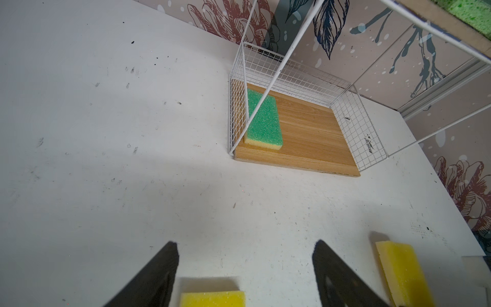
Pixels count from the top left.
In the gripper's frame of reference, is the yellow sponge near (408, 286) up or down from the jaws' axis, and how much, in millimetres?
Shift 203 millimetres down.
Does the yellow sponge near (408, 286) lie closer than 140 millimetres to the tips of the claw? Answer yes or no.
No
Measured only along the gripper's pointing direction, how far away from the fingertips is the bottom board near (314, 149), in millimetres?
The bottom board near (314, 149) is 262 millimetres ahead.
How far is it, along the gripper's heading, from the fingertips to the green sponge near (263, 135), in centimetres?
The green sponge near (263, 135) is 21.5 centimetres ahead.
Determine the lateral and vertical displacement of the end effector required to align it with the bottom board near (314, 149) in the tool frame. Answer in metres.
The in-plane displacement from the gripper axis to the bottom board near (314, 149) amounts to 0.152 metres to the right and 0.075 metres down.
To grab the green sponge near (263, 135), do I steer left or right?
Going by the photo, right.
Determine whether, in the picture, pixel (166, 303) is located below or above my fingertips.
In the picture, pixel (166, 303) is below the fingertips.
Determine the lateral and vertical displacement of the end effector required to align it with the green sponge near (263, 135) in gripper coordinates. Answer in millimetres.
It's 36 millimetres to the right and 26 millimetres down in the gripper's frame.
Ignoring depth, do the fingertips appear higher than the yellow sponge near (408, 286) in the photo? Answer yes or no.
Yes.
